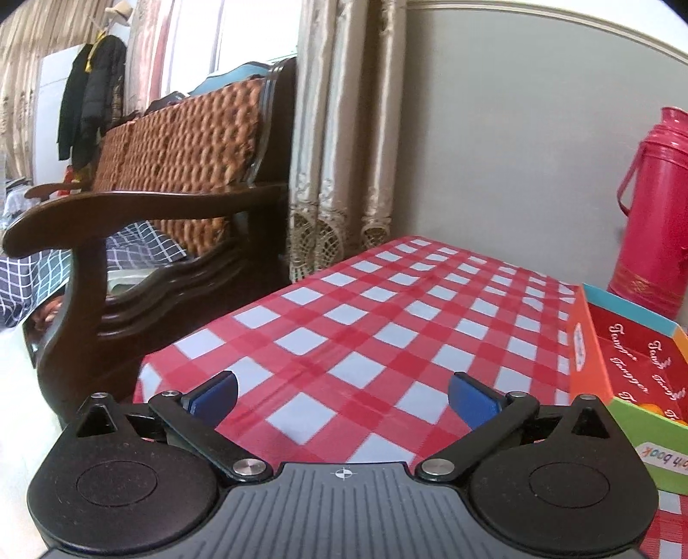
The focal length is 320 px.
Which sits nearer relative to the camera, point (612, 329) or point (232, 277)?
point (612, 329)

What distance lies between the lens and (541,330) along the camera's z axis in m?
0.316

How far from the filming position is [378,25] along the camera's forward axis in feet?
1.552

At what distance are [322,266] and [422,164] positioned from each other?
0.301m

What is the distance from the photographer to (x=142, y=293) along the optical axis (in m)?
0.538

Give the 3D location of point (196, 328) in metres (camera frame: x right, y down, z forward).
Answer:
(-0.309, 0.065, 0.622)

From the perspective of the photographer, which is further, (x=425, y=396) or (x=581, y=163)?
(x=581, y=163)

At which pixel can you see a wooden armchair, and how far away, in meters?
[142, 206], 0.420 meters

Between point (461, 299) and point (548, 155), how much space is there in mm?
371

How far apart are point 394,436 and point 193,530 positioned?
0.526ft

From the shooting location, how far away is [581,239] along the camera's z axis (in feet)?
1.561

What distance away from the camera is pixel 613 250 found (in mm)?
438

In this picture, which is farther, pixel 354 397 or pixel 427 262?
pixel 427 262

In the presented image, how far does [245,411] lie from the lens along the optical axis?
0.189m

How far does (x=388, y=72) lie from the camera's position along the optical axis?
50.8 centimetres

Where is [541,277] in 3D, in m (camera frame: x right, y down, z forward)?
(0.347, -0.034, 0.487)

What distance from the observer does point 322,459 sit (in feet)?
0.535

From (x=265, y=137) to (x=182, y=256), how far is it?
350mm
